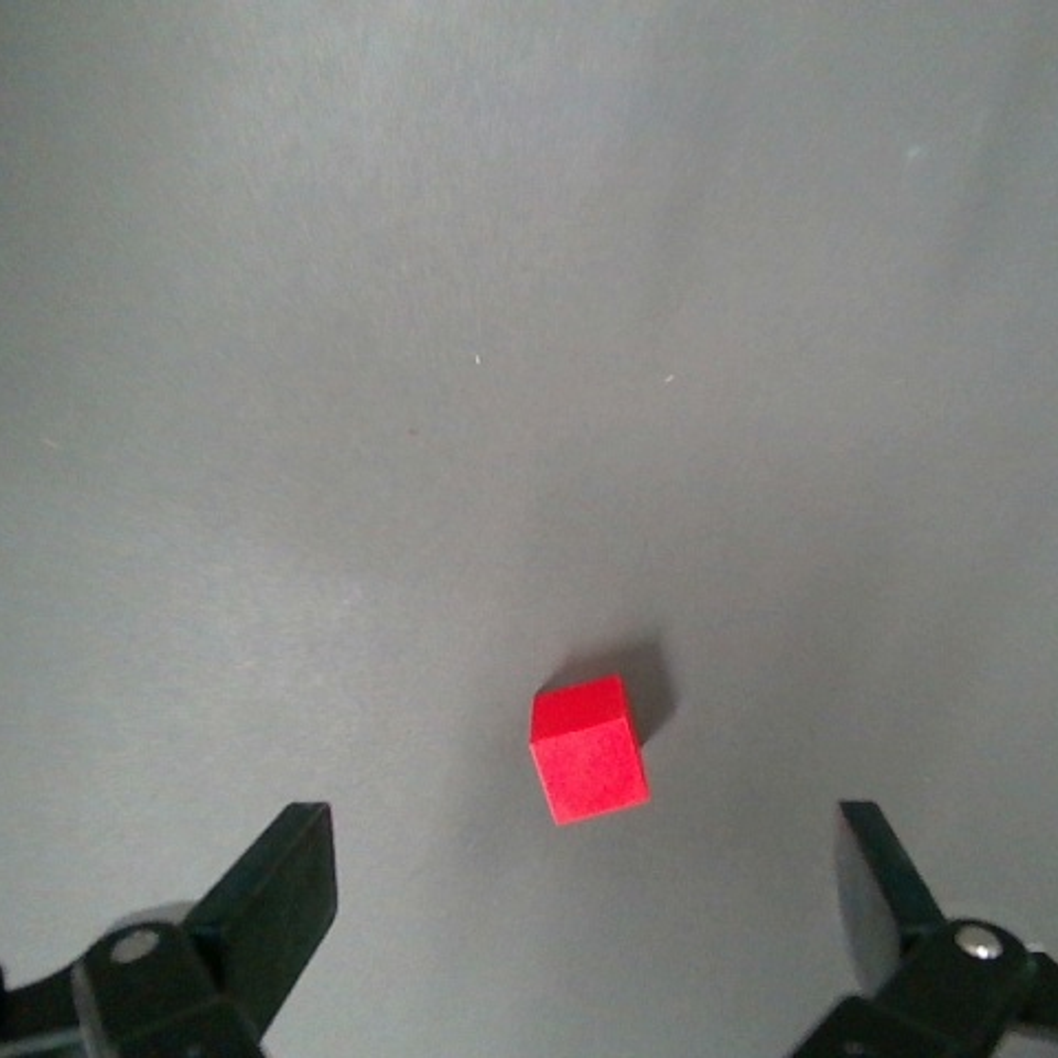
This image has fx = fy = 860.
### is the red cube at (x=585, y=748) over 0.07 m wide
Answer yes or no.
No.

